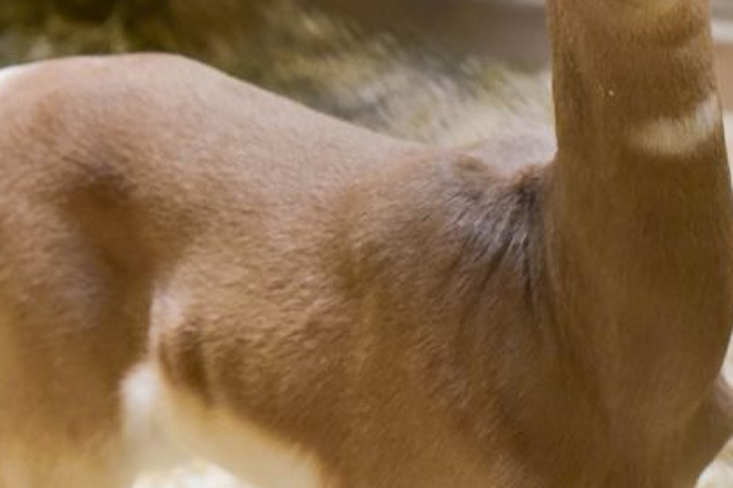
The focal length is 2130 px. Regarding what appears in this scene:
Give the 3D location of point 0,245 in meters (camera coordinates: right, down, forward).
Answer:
(-0.28, 0.00, 1.65)

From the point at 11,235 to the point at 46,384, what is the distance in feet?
0.39

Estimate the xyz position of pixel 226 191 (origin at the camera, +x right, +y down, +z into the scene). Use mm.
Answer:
(-106, -40, 1606)

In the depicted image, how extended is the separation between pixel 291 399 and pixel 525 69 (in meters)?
1.25

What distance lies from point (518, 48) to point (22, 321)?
1307 millimetres

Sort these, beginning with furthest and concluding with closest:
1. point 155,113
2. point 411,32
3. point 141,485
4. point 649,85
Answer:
point 411,32, point 141,485, point 155,113, point 649,85

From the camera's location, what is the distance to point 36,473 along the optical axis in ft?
5.48

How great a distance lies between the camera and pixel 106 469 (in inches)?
65.5

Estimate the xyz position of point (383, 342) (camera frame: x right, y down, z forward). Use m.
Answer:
(0.01, 0.07, 1.53)

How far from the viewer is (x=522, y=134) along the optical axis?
1732 millimetres

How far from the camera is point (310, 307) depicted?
5.12ft

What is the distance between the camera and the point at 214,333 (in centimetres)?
158

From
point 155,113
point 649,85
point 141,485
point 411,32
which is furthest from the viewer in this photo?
point 411,32

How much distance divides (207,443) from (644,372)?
36 cm

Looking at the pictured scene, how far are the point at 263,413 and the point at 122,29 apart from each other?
149cm

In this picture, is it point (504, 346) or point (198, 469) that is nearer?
point (504, 346)

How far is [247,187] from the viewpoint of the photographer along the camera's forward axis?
5.27 feet

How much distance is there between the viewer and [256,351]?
1570 millimetres

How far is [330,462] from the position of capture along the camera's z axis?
156 centimetres

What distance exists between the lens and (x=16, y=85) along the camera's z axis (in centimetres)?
172

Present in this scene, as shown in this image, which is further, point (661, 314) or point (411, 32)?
point (411, 32)

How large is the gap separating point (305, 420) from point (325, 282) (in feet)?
0.33

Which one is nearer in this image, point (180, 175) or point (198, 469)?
point (180, 175)
